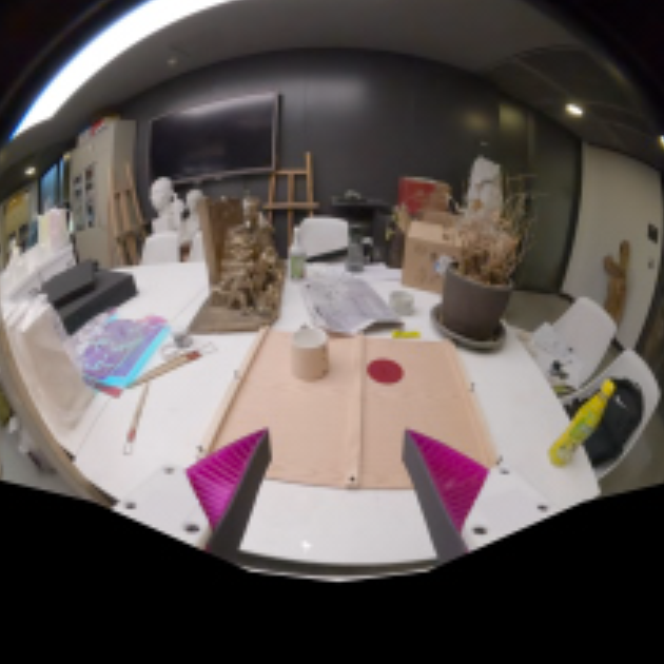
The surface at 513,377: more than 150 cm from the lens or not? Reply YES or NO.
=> NO
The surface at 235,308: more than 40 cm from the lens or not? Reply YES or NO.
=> YES
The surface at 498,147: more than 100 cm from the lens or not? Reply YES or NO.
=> YES
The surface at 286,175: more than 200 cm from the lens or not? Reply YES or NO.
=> YES
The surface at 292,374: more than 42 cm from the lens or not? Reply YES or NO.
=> YES
